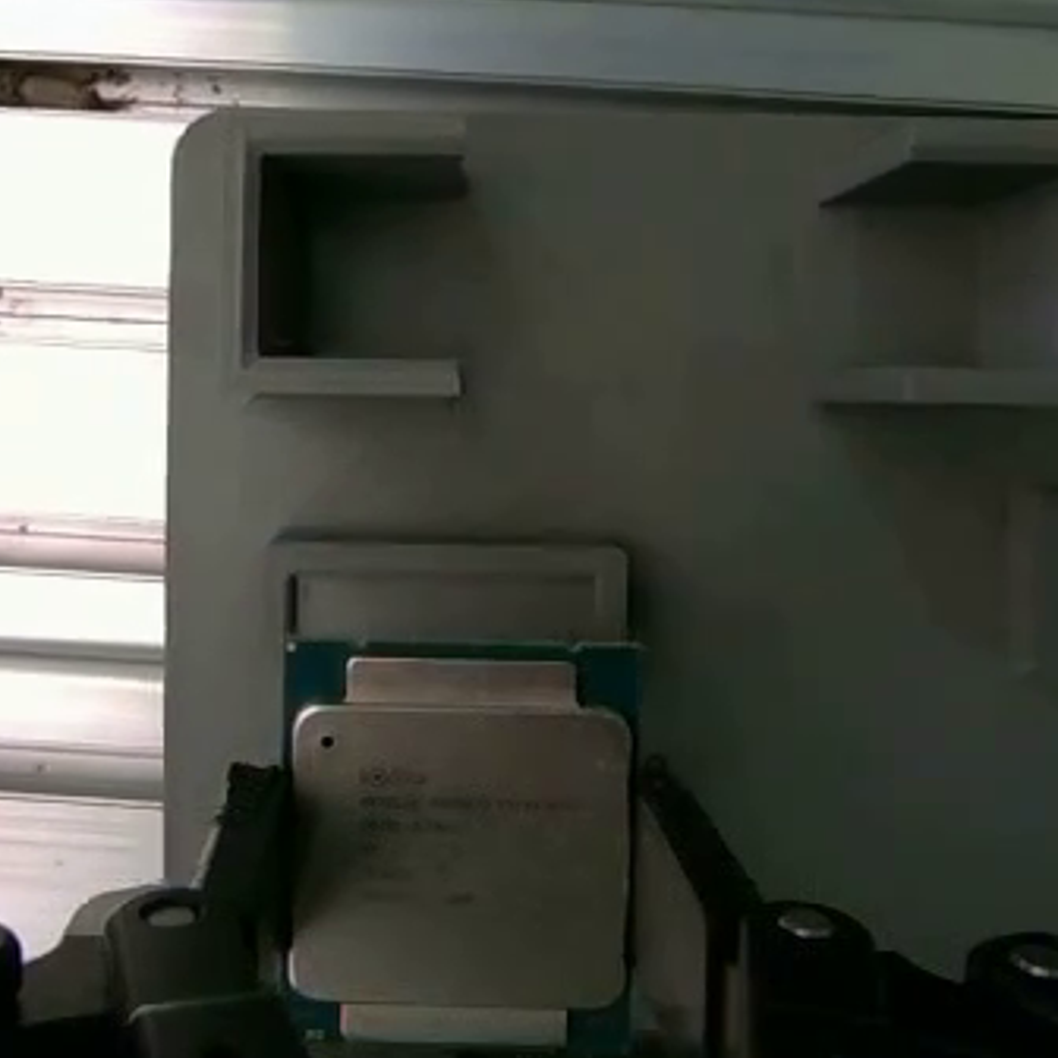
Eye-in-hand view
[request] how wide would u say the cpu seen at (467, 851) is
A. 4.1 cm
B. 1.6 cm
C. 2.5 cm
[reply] A
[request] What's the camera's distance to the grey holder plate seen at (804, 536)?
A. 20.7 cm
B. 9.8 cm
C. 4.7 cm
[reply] A
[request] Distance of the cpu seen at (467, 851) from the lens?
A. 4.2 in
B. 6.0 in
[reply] B
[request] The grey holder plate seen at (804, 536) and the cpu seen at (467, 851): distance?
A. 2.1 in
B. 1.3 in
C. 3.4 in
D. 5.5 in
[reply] C
